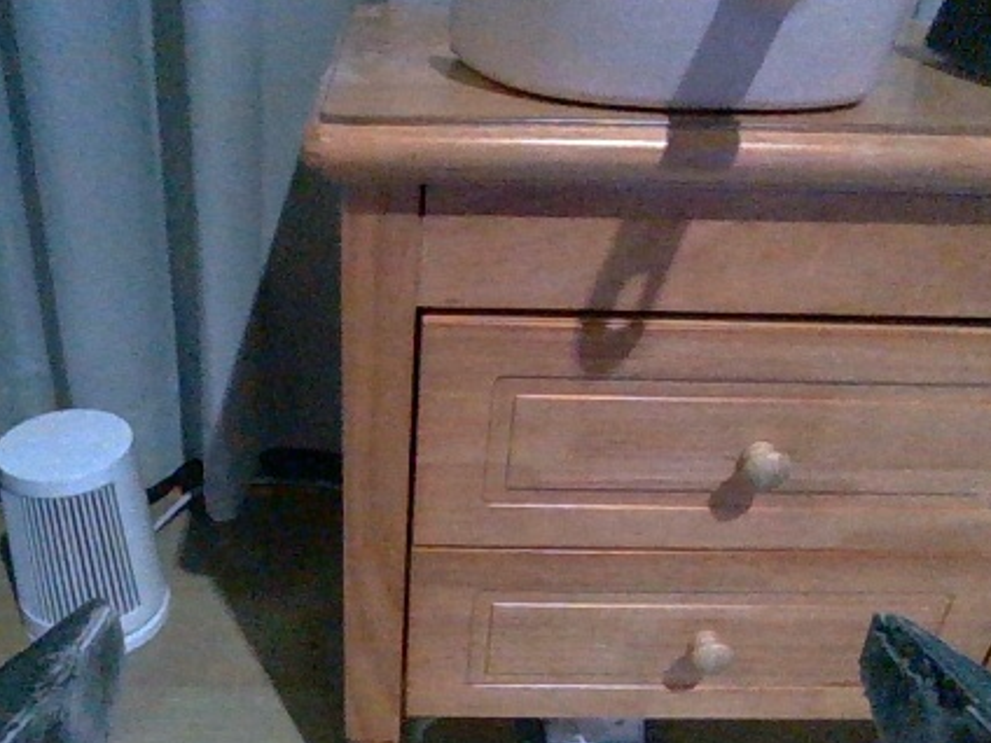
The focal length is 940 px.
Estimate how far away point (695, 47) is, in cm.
40.9
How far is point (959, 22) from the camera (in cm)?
57.7
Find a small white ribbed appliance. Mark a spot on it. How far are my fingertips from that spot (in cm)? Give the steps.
Where the fingertips would meet: pixel (489, 641), depth ≈ 10.2 cm
Small white ribbed appliance: pixel (85, 529), depth ≈ 75.7 cm
Forward = object depth - fingertip depth = 75.7 - 10.2 = 65.5 cm
Right of the fingertips ≈ -27.1 cm
Down from the fingertips ≈ 4.7 cm
Distance = sqrt(forward^2 + right^2 + down^2) = sqrt(65.5^2 + (-27.1)^2 + 4.7^2) = 71.0 cm
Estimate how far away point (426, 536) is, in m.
0.535
